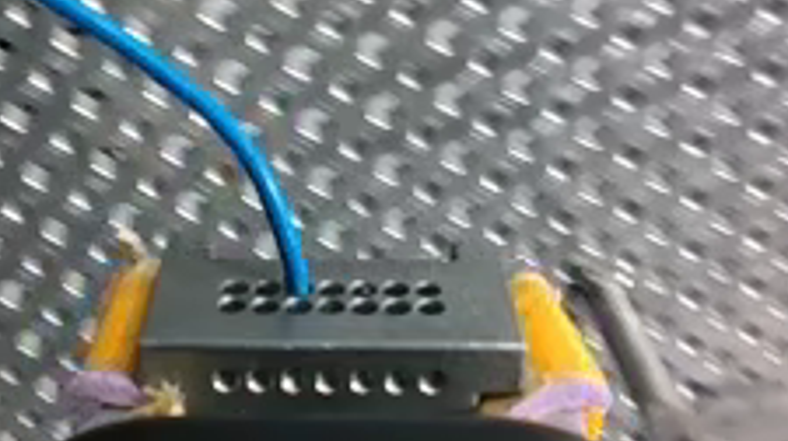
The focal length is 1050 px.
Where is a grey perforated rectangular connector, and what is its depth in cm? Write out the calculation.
Pixel: (401, 344)
Endpoints: (145, 335), (520, 339)
Size in the image = sqrt((520 - 145)^2 + (339 - 335)^2) = 375 px
True size: about 4.0 cm
Depth = focal length * true size / size in the image = 1050 * 4.0 / 375 = 11.2 cm
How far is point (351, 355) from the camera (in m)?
0.111
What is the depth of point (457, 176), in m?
0.314
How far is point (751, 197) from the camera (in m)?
0.327
